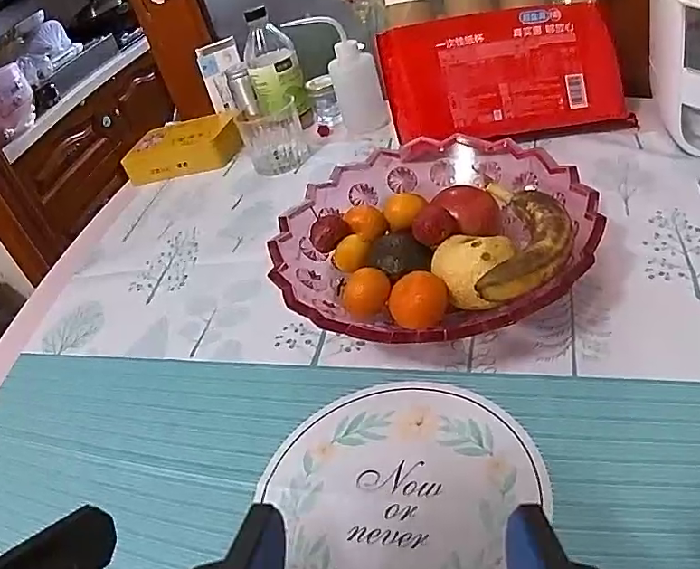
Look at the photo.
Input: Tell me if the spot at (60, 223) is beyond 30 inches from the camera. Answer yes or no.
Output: Yes.
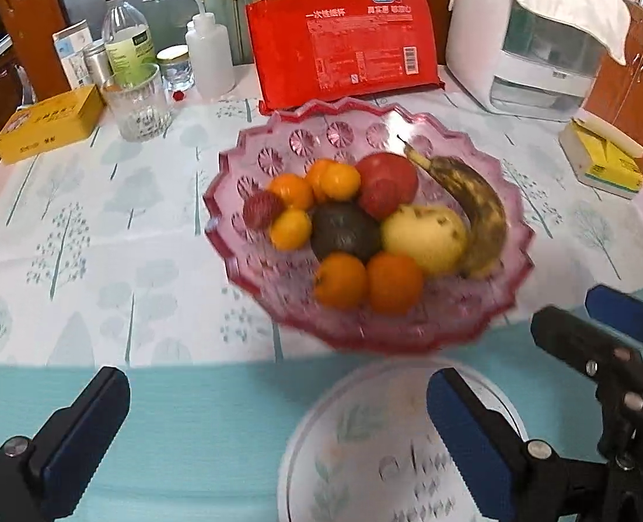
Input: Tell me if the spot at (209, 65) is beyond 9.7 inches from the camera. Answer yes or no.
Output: Yes.
